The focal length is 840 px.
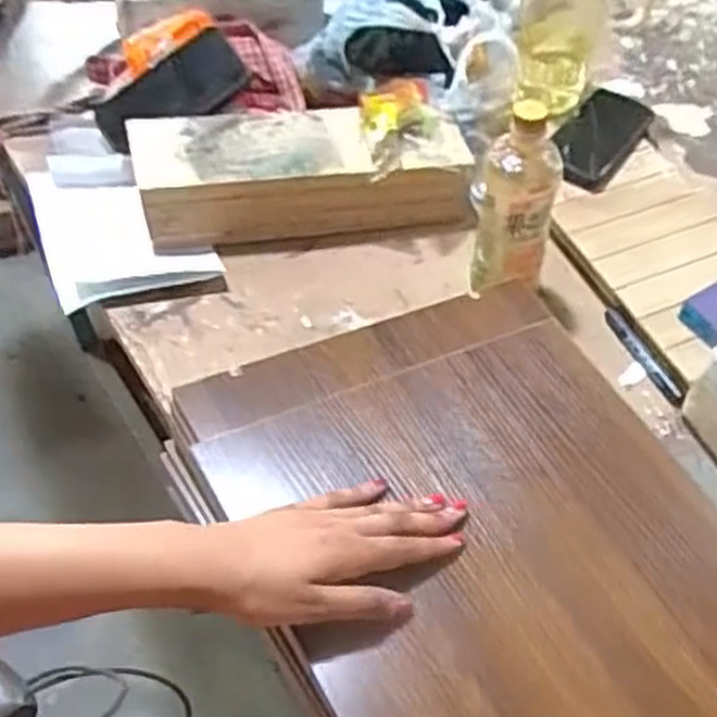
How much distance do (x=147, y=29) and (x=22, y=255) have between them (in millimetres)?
1351

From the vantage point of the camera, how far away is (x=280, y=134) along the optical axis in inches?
37.88

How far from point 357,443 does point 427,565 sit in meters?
0.11

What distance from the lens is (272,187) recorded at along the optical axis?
909 mm

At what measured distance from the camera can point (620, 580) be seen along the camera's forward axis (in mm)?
559

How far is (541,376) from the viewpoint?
2.222ft

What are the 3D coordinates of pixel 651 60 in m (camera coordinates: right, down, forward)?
(0.412, -0.408, 1.229)

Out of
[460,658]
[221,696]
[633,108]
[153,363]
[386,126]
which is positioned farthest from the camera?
[221,696]

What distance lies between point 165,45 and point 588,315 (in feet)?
1.79

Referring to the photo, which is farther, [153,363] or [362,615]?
[153,363]

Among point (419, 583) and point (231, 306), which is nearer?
point (419, 583)

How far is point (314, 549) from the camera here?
495mm

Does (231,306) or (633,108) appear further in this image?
(633,108)

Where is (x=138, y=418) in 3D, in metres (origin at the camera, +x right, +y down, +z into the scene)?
(-0.456, 0.137, 1.833)

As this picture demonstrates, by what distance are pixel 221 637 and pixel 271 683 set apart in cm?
12.2

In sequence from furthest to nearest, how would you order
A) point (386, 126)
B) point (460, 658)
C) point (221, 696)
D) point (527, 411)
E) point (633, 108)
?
point (221, 696)
point (633, 108)
point (386, 126)
point (527, 411)
point (460, 658)

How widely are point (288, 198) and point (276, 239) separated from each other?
5.4 centimetres

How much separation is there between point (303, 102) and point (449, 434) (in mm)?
576

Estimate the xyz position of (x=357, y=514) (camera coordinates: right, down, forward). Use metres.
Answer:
(0.000, 0.103, 0.545)

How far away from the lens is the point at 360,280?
915 mm

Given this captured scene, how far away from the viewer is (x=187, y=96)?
1.02 metres

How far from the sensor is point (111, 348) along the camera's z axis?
1.99 m

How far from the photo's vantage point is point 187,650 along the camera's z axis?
146.9 centimetres
